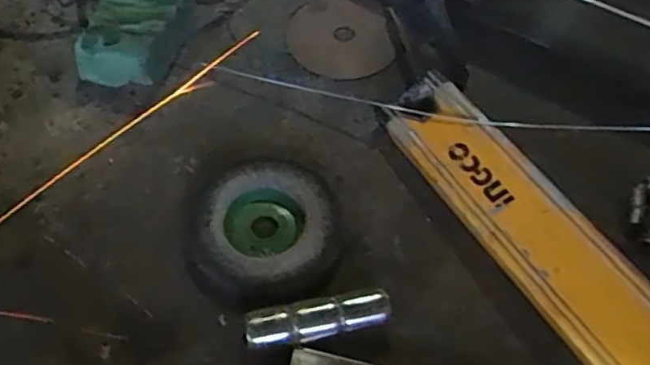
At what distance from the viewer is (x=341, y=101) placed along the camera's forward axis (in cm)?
43.8

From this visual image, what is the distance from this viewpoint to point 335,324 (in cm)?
34.3

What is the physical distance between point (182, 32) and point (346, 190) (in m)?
0.179

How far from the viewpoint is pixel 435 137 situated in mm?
401

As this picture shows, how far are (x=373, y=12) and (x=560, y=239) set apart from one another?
8.78 inches

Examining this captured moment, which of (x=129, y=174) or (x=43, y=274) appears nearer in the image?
(x=43, y=274)

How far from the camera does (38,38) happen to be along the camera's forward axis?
479 millimetres

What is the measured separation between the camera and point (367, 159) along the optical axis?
418 mm

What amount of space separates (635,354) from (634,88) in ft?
0.598

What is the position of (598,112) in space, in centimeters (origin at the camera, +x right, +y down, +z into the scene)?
(17.3, -4.4, 42.8)

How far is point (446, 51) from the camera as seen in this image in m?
0.464

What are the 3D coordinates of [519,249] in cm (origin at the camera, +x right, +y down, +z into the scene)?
(10.4, 3.6, 35.7)

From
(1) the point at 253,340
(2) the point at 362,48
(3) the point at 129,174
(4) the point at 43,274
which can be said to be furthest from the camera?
(2) the point at 362,48

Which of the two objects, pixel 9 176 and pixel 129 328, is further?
pixel 9 176

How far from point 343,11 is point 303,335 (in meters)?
0.258

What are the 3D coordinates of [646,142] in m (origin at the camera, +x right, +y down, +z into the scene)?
(0.203, -0.025, 0.428)

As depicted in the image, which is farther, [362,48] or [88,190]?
[362,48]

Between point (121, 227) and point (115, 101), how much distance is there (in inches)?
4.07

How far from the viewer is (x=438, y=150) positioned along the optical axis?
397 mm

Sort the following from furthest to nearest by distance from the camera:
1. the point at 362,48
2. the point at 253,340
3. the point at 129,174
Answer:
the point at 362,48 → the point at 129,174 → the point at 253,340

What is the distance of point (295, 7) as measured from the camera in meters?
0.496

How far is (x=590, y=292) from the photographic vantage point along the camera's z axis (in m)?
0.337

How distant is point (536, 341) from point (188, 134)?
0.248 meters
